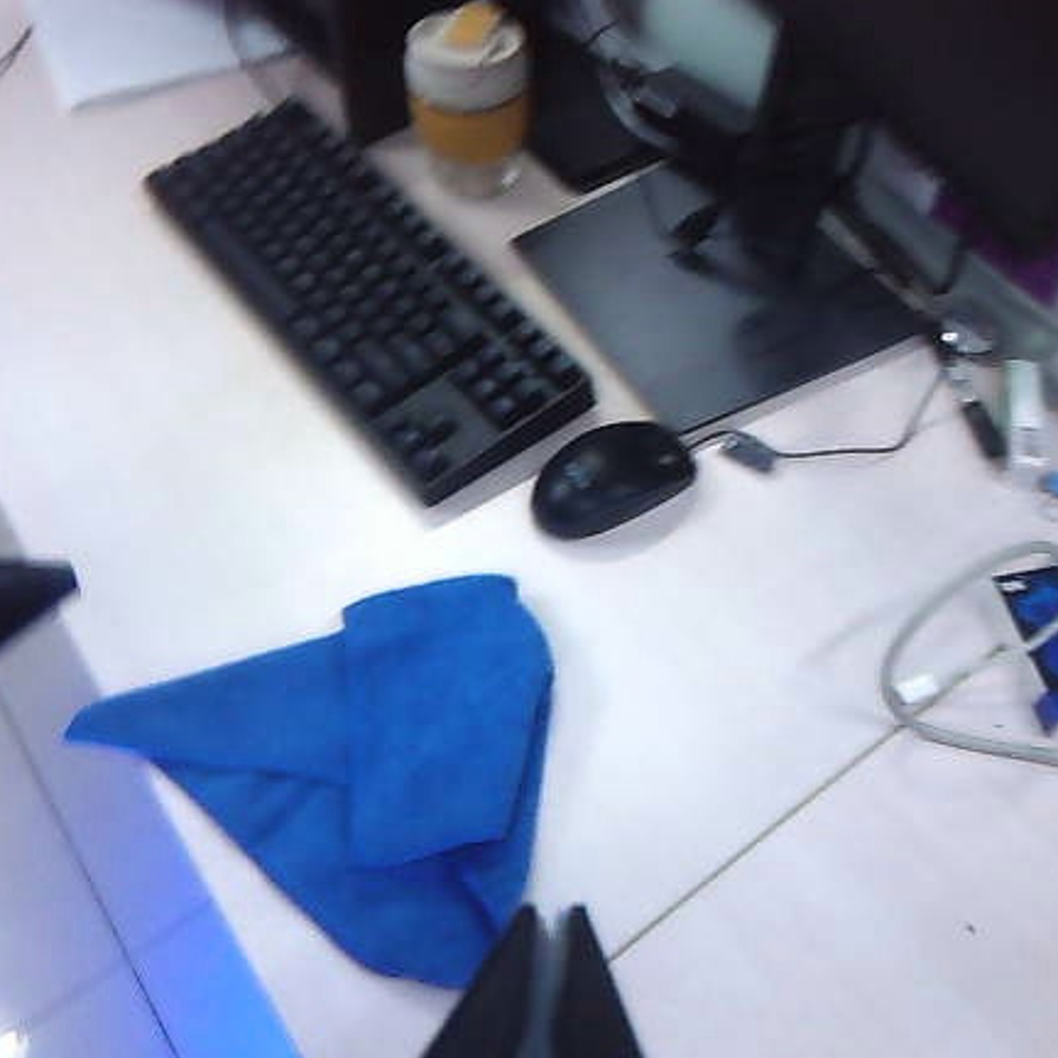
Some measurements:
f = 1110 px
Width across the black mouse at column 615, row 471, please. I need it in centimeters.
roughly 6.1 cm
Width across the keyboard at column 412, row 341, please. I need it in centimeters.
roughly 13.5 cm
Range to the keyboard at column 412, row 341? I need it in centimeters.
roughly 73.6 cm
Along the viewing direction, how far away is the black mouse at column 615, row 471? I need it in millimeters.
roughly 687 mm
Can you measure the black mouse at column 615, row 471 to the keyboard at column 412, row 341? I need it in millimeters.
roughly 168 mm
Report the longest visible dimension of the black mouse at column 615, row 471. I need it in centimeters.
roughly 10.7 cm
